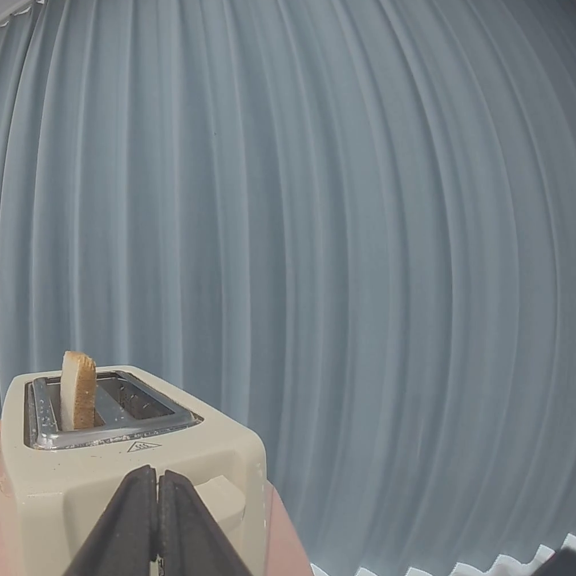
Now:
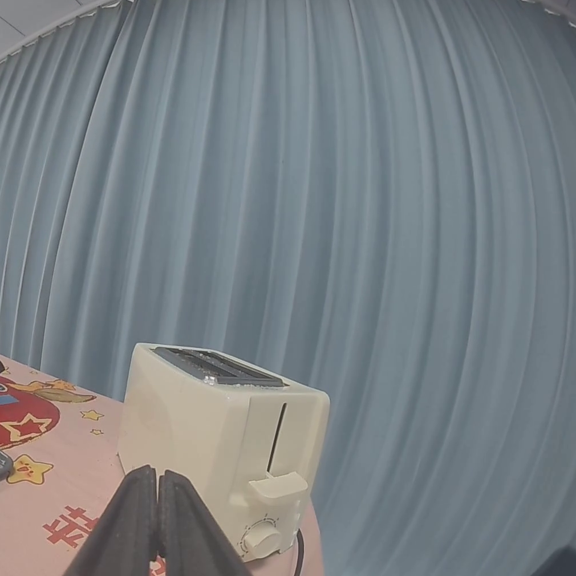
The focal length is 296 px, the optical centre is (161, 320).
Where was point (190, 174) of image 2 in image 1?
[117, 166]
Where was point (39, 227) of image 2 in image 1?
out of view
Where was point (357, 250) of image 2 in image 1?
[312, 213]
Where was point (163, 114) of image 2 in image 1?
[82, 109]
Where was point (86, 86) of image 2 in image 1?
[4, 96]
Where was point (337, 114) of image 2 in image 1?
[265, 72]
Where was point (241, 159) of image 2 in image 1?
[169, 139]
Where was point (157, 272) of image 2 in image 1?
[99, 278]
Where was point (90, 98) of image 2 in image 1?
[9, 108]
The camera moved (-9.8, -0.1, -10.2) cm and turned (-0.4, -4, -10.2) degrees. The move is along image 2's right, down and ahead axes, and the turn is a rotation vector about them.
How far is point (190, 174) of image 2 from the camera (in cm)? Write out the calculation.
Match in image 1: (117, 166)
Lens distortion: too large to triangulate
Depth: about 105.2 cm
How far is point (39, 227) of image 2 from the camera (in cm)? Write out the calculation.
Match in image 1: out of view, so can't triangulate
Depth: about 141.4 cm
